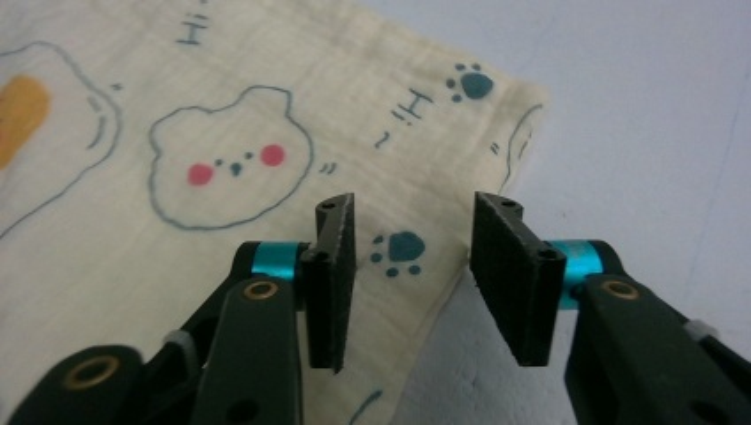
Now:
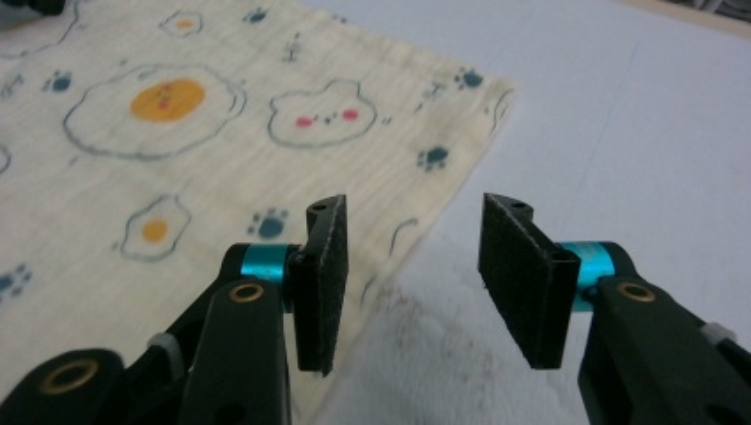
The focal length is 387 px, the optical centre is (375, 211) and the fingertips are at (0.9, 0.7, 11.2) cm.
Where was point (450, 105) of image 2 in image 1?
[436, 138]
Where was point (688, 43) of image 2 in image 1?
out of view
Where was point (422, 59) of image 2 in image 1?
[398, 43]
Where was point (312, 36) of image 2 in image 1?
out of view
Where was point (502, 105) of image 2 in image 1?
[521, 134]
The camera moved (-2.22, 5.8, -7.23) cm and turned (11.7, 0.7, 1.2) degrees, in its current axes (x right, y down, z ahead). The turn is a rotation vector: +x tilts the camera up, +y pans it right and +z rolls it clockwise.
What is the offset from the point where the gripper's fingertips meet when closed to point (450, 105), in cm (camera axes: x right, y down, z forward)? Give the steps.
Same point in image 1: (436, 138)
Lens distortion: small
Corrected for the turn = (436, 138) rotated by (-11.7, -0.7, -1.2) degrees = (429, 217)
Shift in y = 217 - 105 = 112 px
Pixels from centre = 217 - 211 = 6 px
Depth = (focal length * move down - pixels from centre * move ahead) / shift = (387 * 5.8 - 6 * (-7.23)) / 112 = (2244.6 - (-43.38)) / 112 = 2287.98 / 112 = 20.4 cm
Right of the camera = (x - centre x) * depth / focal length = (450 - 375) * 20.4 / 387 = 4.0 cm
Down from the camera = (y - centre y) * depth / focal length = (105 - 211) * 20.4 / 387 = -5.6 cm
From the fingertips = (right, down, depth) - fingertips = (4.0, -5.6, 20.4) - (0.9, 0.7, 11.2) = (3.1, -6.3, 9.2) cm
Is that point where the fingertips would close? no
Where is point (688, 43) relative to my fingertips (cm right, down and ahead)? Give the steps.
Same point in image 1: out of view, so can't triangulate
Depth by eye: about 25.1 cm
Right of the camera: about 20.5 cm
Down from the camera: about -11.1 cm
From the fingertips = (right, down, depth) - fingertips = (20.5, -11.1, 25.1) - (0.9, 0.7, 11.2) = (19.6, -11.8, 13.9) cm
Is that point where the fingertips would close? no
